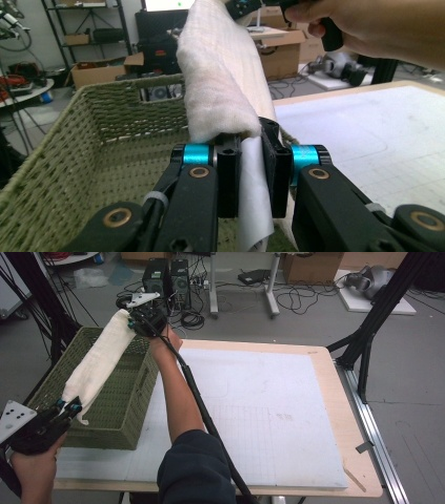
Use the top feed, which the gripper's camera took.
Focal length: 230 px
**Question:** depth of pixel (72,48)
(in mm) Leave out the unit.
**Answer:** 2792

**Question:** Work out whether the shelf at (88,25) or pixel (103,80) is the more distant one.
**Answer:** shelf at (88,25)

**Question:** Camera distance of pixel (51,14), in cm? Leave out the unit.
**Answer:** 254.0

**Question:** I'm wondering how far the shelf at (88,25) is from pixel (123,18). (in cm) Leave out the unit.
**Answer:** 50.8

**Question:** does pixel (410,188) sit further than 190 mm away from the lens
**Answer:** yes

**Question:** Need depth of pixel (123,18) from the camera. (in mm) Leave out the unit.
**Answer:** 2568

